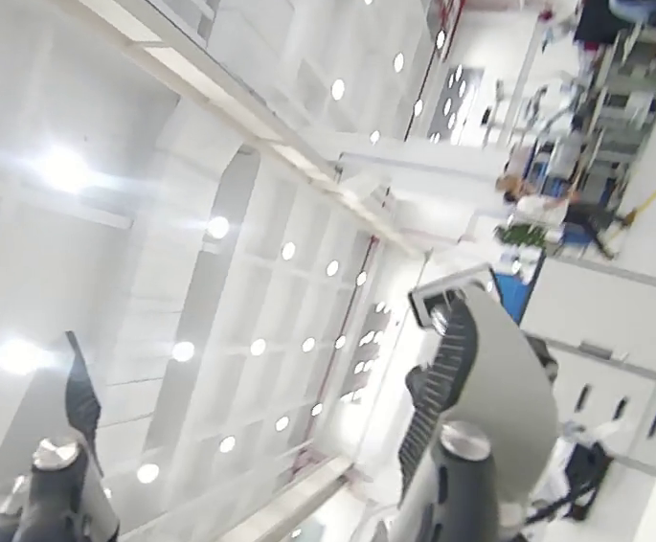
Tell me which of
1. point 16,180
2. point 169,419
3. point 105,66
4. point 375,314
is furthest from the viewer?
point 375,314

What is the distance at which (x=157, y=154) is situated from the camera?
4418mm

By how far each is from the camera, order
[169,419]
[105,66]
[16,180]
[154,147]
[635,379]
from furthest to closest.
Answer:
[169,419], [154,147], [105,66], [16,180], [635,379]

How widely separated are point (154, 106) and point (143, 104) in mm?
125

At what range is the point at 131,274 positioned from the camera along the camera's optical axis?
4315mm

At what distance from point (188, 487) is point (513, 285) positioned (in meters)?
5.355

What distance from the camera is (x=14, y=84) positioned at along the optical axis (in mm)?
3234

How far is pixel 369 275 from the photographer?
7816 mm

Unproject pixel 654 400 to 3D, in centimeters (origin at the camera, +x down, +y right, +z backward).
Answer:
(45.5, 114.0, -176.2)

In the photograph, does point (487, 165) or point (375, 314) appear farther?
point (375, 314)

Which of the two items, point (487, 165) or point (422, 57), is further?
point (422, 57)

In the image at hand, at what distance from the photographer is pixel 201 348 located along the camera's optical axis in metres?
5.369

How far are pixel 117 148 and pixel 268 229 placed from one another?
7.684ft

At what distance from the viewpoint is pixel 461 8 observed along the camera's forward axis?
7651 millimetres

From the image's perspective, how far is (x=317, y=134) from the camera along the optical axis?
6.339 meters

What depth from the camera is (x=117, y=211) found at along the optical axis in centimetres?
421.6

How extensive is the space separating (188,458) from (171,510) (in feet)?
2.540

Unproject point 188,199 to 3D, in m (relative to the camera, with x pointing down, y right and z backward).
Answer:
(-0.769, -1.423, -4.711)

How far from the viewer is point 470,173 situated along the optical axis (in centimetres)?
578.0

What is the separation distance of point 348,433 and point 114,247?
16.102ft

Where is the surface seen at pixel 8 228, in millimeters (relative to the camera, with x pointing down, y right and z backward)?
(-395, -2593, -3369)

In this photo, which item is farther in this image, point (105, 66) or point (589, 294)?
point (105, 66)

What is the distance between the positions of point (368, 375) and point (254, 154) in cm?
393.8
